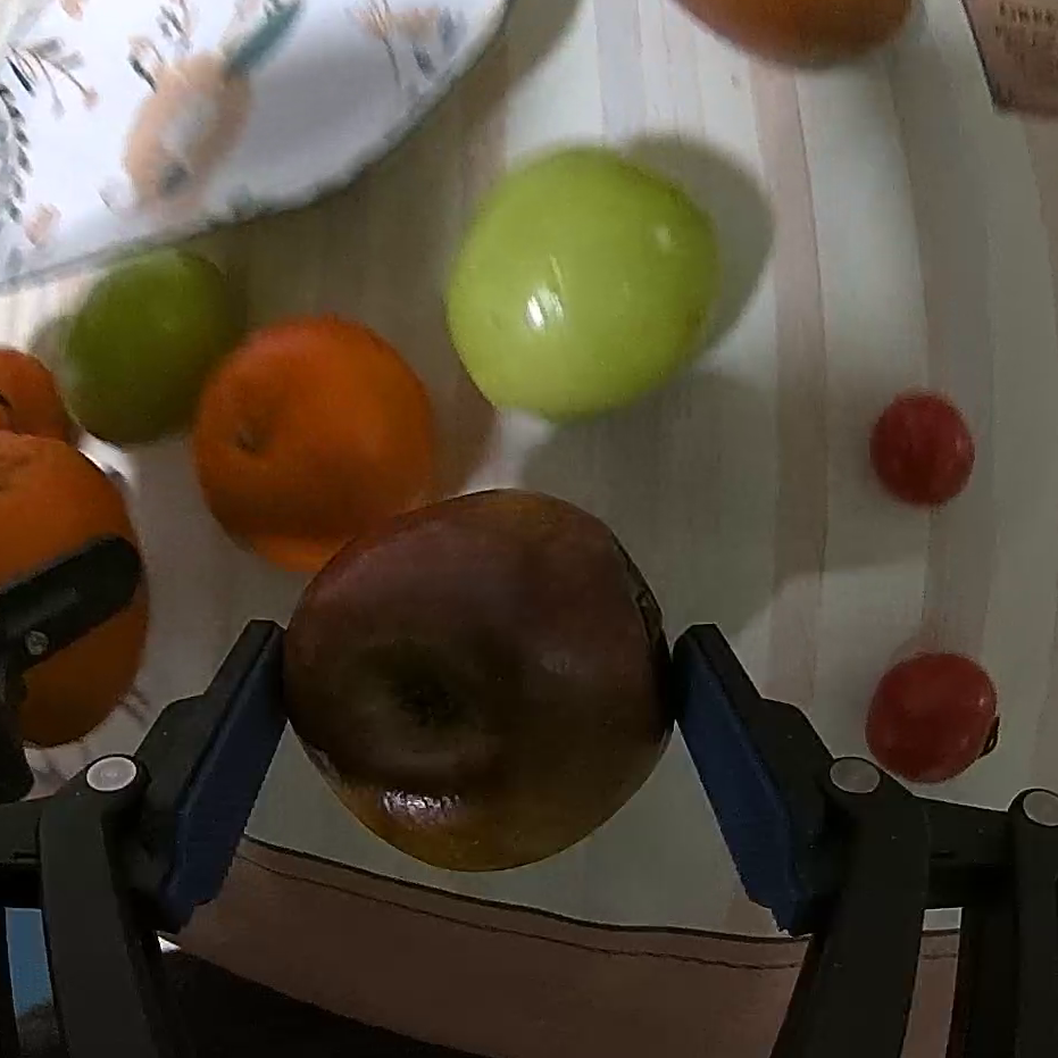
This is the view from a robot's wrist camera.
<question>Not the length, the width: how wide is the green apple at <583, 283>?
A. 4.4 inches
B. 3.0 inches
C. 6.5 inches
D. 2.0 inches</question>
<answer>D. 2.0 inches</answer>
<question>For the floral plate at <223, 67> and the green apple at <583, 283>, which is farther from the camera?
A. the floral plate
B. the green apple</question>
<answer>A. the floral plate</answer>
